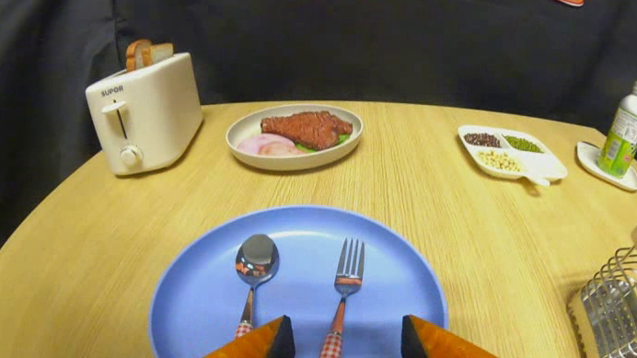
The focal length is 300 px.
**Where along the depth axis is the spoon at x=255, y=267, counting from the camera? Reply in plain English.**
It's 21.4 centimetres away.

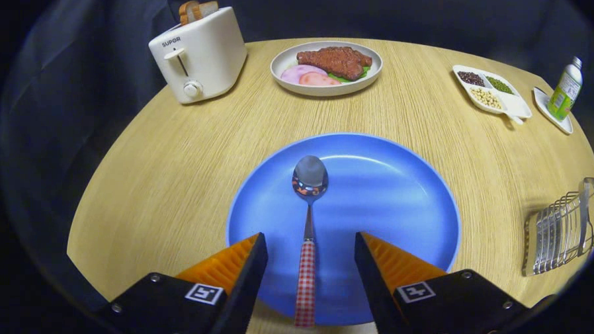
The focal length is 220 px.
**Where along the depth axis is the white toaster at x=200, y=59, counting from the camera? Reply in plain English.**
It's 26.9 centimetres away.

